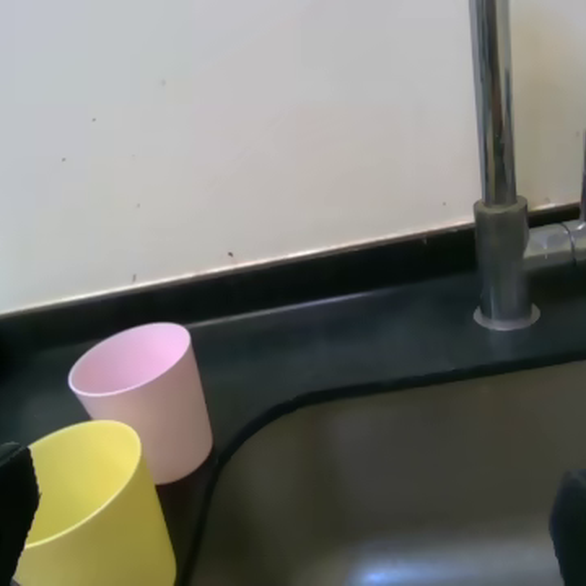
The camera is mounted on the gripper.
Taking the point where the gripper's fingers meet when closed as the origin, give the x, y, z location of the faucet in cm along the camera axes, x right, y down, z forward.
(15.8, -6.9, 27.7)

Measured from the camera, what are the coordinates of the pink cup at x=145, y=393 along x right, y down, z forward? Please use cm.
(-8.4, 5.4, 30.2)

